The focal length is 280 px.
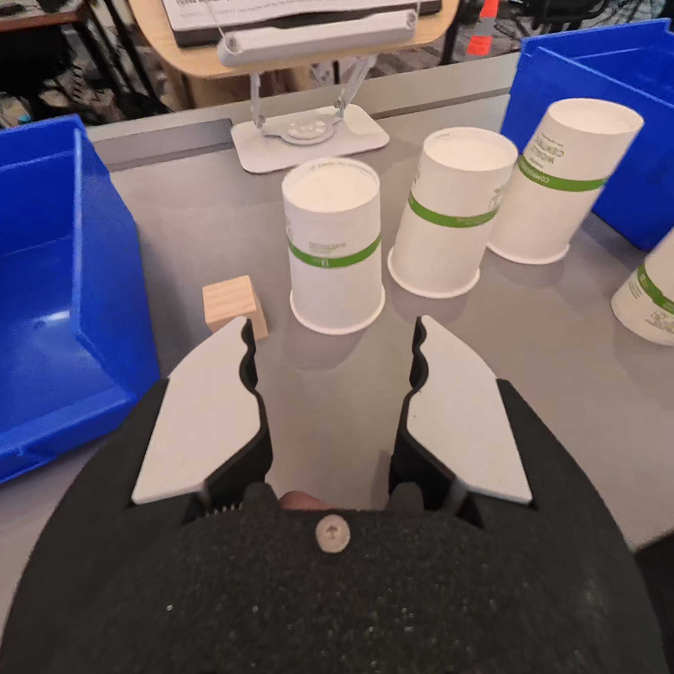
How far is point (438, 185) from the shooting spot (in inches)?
7.70

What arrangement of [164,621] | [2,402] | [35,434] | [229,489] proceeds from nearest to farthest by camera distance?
[164,621] < [229,489] < [35,434] < [2,402]

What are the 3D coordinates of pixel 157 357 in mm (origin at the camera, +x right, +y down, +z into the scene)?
(-154, 17, 243)

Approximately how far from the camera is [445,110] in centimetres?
48.3

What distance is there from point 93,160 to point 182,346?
19.9 cm

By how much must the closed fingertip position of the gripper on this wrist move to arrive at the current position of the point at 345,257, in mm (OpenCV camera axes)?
(7, -44, 46)

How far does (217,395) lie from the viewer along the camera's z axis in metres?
0.082

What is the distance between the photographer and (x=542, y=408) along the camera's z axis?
20.6 cm

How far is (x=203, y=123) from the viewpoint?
1.610 feet

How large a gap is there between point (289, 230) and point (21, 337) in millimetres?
273

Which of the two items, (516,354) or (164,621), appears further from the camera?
(516,354)

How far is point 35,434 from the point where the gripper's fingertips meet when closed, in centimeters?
18.1

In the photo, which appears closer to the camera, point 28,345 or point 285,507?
point 285,507

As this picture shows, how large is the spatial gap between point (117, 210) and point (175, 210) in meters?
0.082

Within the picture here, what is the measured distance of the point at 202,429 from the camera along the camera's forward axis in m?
0.072

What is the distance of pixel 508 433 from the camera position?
0.071 metres

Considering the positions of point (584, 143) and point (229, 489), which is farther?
point (584, 143)

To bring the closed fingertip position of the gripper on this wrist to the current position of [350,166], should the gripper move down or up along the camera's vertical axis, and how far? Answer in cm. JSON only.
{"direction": "up", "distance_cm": 10.4}

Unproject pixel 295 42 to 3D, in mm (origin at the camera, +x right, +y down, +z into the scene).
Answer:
(-40, -289, 277)

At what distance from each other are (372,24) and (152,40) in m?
0.214

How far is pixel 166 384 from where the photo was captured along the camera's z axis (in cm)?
8.6

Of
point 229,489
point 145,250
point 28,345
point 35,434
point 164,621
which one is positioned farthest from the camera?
point 145,250

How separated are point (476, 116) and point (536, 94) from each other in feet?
0.465

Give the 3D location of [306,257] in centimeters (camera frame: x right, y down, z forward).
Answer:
(-2.1, -5.4, 19.3)

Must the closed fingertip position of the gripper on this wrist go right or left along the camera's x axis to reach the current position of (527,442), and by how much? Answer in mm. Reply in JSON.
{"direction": "right", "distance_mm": 48}

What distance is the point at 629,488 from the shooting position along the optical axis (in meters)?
0.177

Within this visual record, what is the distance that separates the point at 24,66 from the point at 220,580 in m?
2.867
